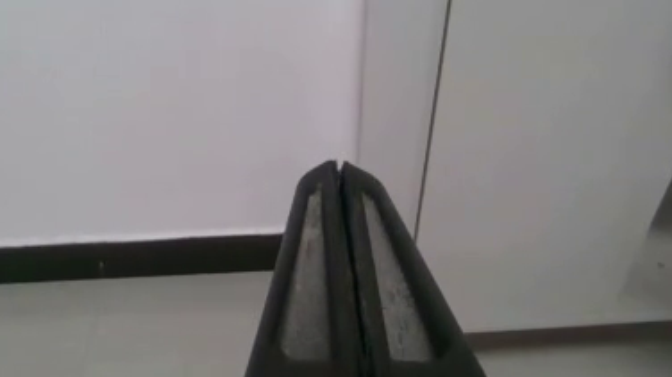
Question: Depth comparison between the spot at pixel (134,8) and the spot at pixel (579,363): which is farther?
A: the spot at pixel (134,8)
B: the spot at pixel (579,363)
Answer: B

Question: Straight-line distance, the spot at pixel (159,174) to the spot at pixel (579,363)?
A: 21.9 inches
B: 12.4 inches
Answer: A

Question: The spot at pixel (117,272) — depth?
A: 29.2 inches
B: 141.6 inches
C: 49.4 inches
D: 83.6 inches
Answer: A

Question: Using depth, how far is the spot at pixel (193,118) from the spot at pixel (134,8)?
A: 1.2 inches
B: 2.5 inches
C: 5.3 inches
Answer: C

